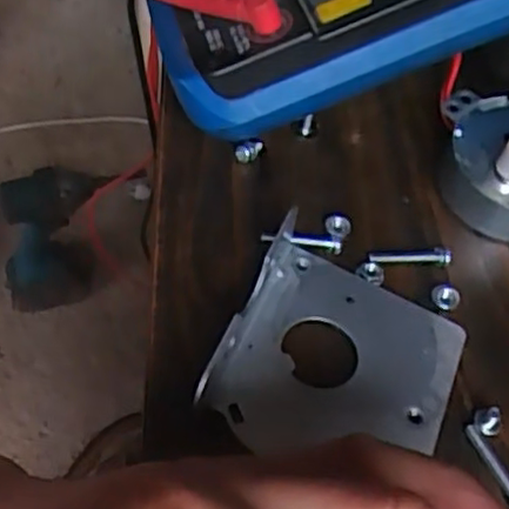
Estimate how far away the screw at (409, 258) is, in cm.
24.2
